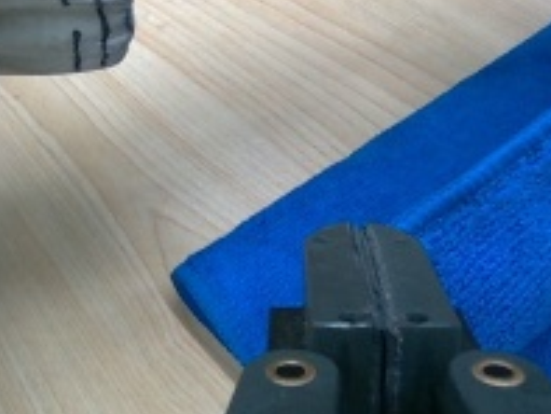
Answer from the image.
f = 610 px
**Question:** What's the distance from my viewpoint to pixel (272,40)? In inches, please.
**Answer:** 11.9 inches

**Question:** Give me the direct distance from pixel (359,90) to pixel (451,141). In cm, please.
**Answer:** 5.2 centimeters

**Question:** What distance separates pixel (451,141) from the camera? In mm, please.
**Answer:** 235 millimeters

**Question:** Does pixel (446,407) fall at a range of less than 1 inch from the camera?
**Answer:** nope

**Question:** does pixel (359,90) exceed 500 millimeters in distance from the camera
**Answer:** nope

